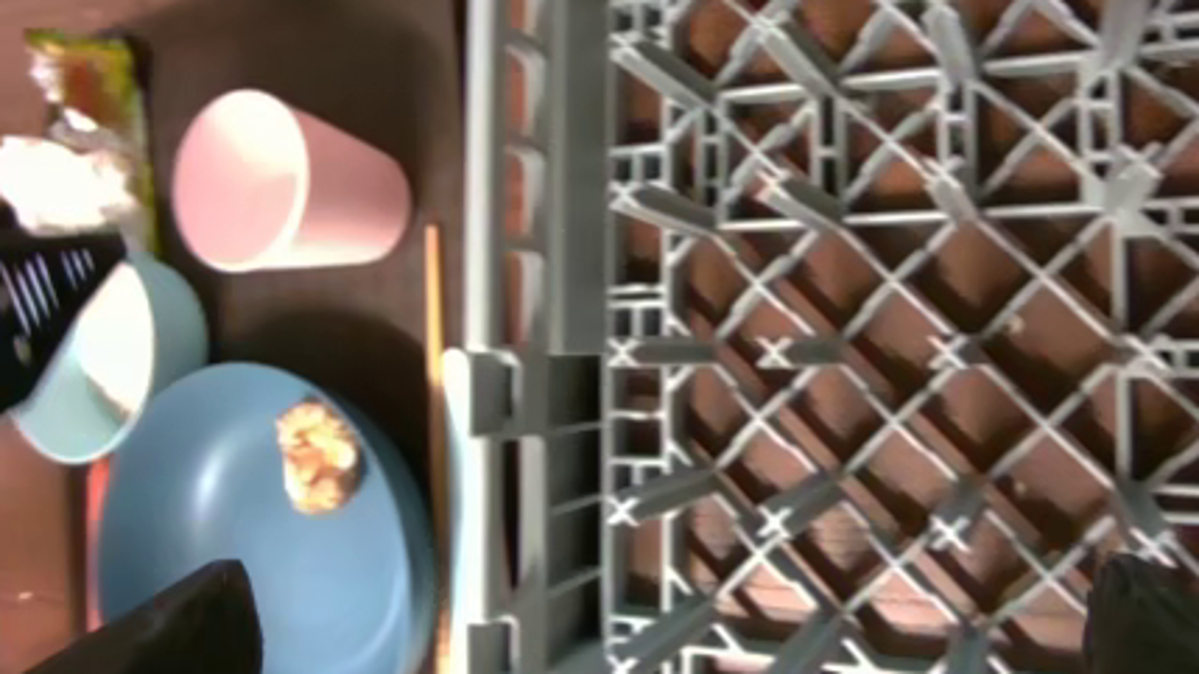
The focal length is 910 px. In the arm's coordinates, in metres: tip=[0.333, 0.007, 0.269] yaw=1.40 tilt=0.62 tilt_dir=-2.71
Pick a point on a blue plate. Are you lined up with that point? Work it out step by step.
Blue plate: at (339, 569)
Spot straight below the gripper: (953, 446)
Error right in the picture ≈ -0.301 m
Error up in the picture ≈ -0.072 m
Picture right, in the arm's axes = (cos(yaw), sin(yaw)) = (cos(1.40), sin(1.40)) = (0.170, 0.985)
Picture up, in the arm's axes = (-sin(yaw), cos(yaw)) = (-0.985, 0.170)
Move = error right × picture right + error up × picture up = -0.301 × (0.170, 0.985) + (-0.072) × (-0.985, 0.170) = (0.020, -0.309) m
Target = tip + move = (0.333, 0.007) + (0.020, -0.309) = (0.353, -0.302) m
Distance to move = √(0.020² + (-0.309)²) = 0.310 m
Lined up (within 0.02 m)? 0.310 ≥ 0.02, so no
